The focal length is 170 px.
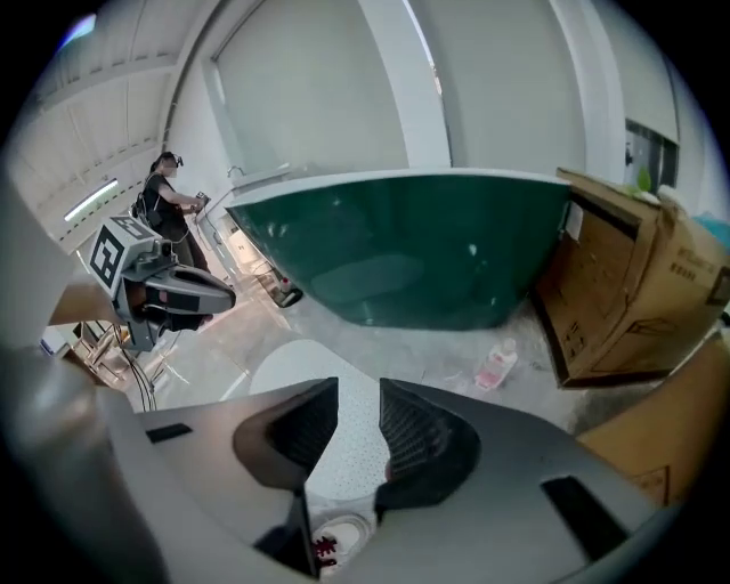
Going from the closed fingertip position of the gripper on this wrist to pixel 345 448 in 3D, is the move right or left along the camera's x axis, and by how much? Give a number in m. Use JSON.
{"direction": "left", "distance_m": 0.046}

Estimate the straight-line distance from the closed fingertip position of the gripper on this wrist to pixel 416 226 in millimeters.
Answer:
331

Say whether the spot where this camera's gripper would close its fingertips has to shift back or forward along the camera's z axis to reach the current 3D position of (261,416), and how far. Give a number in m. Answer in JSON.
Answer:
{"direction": "back", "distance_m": 0.052}

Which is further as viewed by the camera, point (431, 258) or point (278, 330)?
point (278, 330)

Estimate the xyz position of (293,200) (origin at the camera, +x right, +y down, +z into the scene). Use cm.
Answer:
(-16.9, -22.8, 36.6)

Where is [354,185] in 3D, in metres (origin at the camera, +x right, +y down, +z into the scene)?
(-0.020, -0.220, 0.311)

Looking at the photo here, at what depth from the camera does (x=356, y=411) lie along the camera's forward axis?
460mm

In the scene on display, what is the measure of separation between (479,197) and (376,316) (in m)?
0.489

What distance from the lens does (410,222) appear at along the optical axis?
0.342 m

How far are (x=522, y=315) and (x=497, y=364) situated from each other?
0.400 m

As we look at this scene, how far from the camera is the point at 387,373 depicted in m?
0.537

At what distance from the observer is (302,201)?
36.4 centimetres

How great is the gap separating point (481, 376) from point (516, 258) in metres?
0.320

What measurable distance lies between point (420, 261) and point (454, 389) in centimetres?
38.3

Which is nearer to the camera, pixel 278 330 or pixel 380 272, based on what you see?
pixel 380 272

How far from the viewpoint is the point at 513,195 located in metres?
0.240

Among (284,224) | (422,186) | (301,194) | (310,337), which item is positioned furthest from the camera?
(310,337)

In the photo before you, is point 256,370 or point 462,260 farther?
point 256,370

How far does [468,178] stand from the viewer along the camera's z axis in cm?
24.5

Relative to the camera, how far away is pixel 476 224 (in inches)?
11.95

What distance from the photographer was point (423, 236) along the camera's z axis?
357 mm

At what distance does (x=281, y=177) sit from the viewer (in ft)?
3.161

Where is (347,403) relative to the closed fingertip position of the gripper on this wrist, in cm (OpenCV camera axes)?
(-4.6, 28.5, 37.9)

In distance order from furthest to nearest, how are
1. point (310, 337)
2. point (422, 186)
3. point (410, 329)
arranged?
point (310, 337)
point (410, 329)
point (422, 186)

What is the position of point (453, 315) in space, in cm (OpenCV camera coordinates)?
(29.0, 6.6, 52.2)

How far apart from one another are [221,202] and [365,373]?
127.7 cm

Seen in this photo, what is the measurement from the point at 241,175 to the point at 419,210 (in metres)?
1.692
